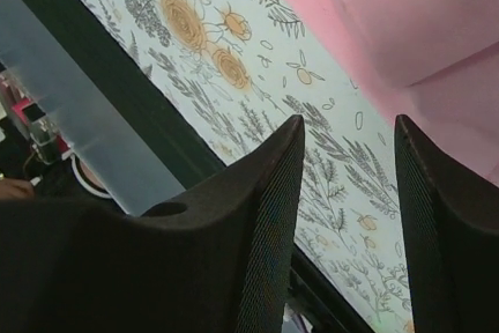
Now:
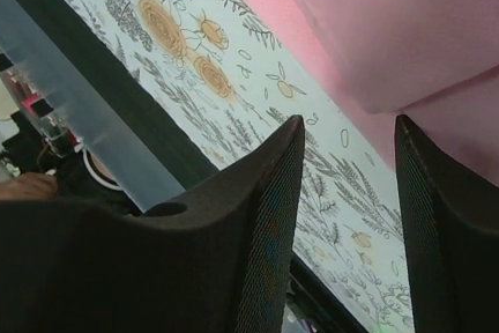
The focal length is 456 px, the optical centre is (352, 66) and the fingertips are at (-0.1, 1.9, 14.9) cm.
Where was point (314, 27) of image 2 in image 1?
[342, 12]
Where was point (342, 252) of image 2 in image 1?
[346, 238]
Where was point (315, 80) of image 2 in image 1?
[336, 65]
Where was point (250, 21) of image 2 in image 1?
[275, 12]
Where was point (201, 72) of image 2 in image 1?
[219, 64]
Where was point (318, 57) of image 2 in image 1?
[341, 42]
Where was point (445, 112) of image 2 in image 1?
[459, 83]
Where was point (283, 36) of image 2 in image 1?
[308, 24]
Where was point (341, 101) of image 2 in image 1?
[360, 84]
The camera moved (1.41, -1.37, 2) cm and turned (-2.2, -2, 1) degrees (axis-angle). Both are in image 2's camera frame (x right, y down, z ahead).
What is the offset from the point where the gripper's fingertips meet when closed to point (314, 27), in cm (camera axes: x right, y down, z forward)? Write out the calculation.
Same point in image 1: (342, 12)
Lens distortion: small
Corrected for the turn = (342, 12) rotated by (2.2, 2, -1) degrees = (357, -6)
Disparity in x = 357 - 314 = 43 px
Pixels from centre = 357 - 352 = 5 px
Depth = (focal length · move right - pixels from centre · move ahead) / disparity = (456 · 1.41 - 5 · 2) / 43 = (642.96 - 10) / 43 = 632.96 / 43 = 14.7 cm
Right of the camera = (x - centre x) · depth / focal length = (314 - 352) · 14.7 / 456 = -1.2 cm
Down from the camera = (y - centre y) · depth / focal length = (27 - 66) · 14.7 / 456 = -1.3 cm
Offset = (right, down, depth) - fingertips = (-1.2, -1.3, 14.7) - (-0.1, 1.9, 14.9) = (-1.1, -3.2, -0.2) cm
Would the fingertips close on that exact spot? no
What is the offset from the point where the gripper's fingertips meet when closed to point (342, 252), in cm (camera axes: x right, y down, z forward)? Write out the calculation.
Same point in image 1: (346, 238)
Lens distortion: small
Corrected for the turn = (346, 238) rotated by (2.2, 2, -1) degrees = (365, 218)
Disparity in y = 218 - 252 = -34 px
Pixels from centre = 218 - 66 = 152 px
Depth = (focal length · move down - pixels from centre · move ahead) / disparity = (456 · (-1.37) - 152 · 2) / (-34) = (-624.72 - 304) / (-34) = -928.72 / (-34) = 27.3 cm
Right of the camera = (x - centre x) · depth / focal length = (342 - 352) · 27.3 / 456 = -0.6 cm
Down from the camera = (y - centre y) · depth / focal length = (252 - 66) · 27.3 / 456 = 11.1 cm
Offset = (right, down, depth) - fingertips = (-0.6, 11.1, 27.3) - (-0.1, 1.9, 14.9) = (-0.5, 9.2, 12.4) cm
Would the fingertips close on that exact spot? no
